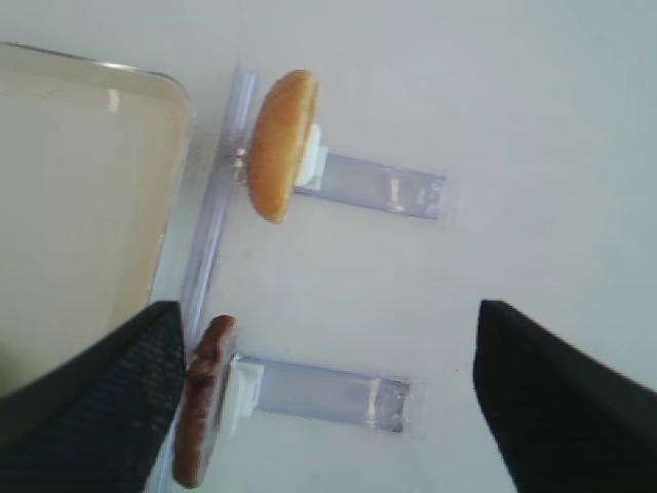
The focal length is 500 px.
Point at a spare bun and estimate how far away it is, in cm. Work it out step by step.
Location: (278, 143)
Edges: (261, 216), (298, 70)
Size in the image = √((298 − 261)² + (216 − 70)²) = 151 px
True size ≈ 8.6 cm
Distance from the camera = focal length × true size / size in the image = 500 × 8.6 / 151 = 28.5 cm
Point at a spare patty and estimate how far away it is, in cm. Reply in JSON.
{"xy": [202, 411], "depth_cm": 25.0}
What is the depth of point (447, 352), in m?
0.357
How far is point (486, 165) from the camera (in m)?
0.368
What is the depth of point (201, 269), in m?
0.349
